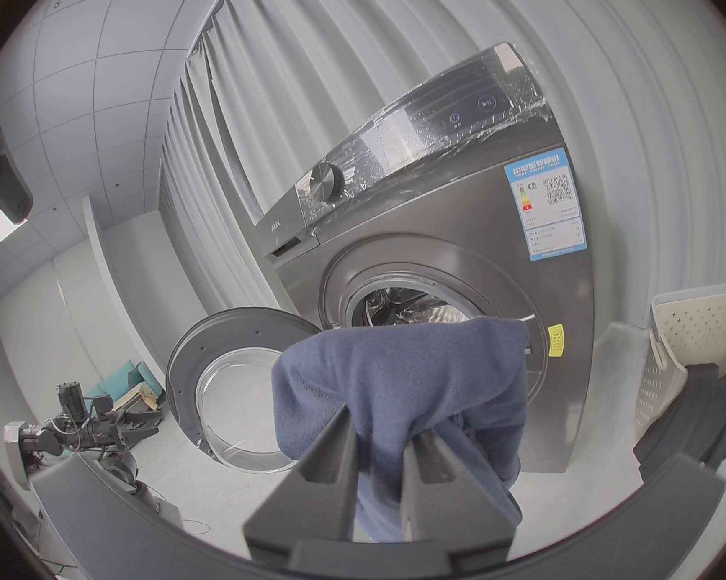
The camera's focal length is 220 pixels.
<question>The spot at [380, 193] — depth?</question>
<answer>27.3 cm</answer>
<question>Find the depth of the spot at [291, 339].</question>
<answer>46.0 cm</answer>
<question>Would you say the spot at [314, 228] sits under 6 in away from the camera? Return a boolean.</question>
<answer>False</answer>
